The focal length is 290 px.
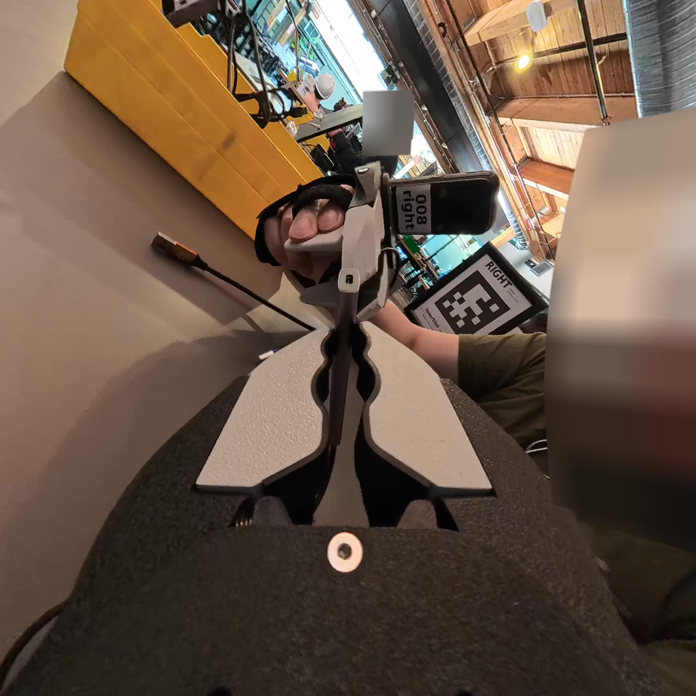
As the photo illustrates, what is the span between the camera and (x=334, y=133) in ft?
8.023

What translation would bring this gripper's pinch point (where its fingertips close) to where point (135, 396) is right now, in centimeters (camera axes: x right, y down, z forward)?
(-11.2, 3.4, 1.1)

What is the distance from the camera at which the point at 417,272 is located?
475.5 cm

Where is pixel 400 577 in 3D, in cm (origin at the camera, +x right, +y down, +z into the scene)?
(0.8, 3.7, 4.7)

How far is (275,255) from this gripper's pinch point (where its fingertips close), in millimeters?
128

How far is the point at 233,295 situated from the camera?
0.278 m

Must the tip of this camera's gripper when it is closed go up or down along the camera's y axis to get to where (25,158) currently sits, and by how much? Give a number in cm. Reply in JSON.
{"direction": "up", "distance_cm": 11.2}

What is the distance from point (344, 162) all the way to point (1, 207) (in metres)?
2.592

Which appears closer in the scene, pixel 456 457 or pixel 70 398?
pixel 456 457

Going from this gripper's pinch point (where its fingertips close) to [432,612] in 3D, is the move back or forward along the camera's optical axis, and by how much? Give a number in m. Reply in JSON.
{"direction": "back", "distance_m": 0.101}

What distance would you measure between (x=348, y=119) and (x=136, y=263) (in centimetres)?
82.8

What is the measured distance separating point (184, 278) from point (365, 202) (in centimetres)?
16.2

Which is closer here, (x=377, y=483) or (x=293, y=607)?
(x=293, y=607)

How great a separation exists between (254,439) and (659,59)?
317.4cm

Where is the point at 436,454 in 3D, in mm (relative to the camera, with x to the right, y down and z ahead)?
(22, 26, 71)

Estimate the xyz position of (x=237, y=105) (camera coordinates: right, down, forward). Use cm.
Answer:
(-10.8, -23.8, 28.6)

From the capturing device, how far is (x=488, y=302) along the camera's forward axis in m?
0.806

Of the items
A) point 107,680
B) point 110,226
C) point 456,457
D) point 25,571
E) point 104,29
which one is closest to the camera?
point 107,680

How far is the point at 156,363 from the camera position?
0.576ft

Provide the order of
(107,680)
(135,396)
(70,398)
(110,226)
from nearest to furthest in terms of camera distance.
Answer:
(107,680) → (70,398) → (135,396) → (110,226)

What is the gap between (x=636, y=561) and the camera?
0.896 feet

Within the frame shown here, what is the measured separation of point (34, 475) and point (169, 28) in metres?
0.354

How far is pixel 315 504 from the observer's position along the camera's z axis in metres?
0.207

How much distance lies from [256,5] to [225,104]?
6256 mm

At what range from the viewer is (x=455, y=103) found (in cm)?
496.9

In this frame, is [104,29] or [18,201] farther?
[104,29]

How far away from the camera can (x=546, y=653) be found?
0.130 ft
